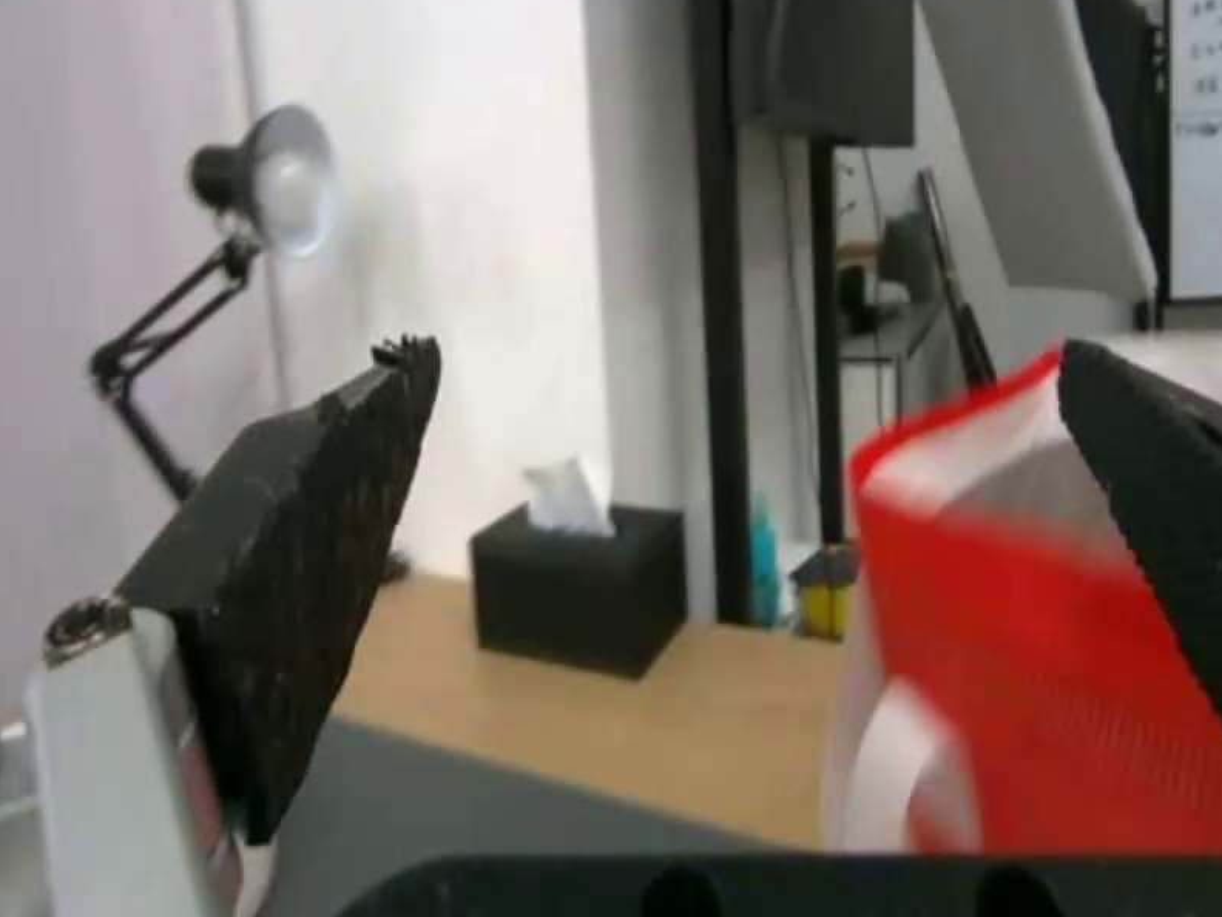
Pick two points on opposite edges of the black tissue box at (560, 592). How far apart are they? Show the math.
Physical size ≈ 22.4 cm
Edges: (474, 592), (684, 592)
Apparent size = 684 − 474 = 210 px
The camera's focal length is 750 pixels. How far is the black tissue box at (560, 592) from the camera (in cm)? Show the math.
Distance from the camera = focal length × physical size / apparent size = 750 × 22.4 / 210 = 80.0 cm
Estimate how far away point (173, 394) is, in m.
1.028
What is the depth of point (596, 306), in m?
0.858
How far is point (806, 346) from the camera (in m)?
1.481
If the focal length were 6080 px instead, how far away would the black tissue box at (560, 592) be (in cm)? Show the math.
Distance from the camera = focal length × physical size / apparent size = 6080 × 22.4 / 210 = 648.5 cm
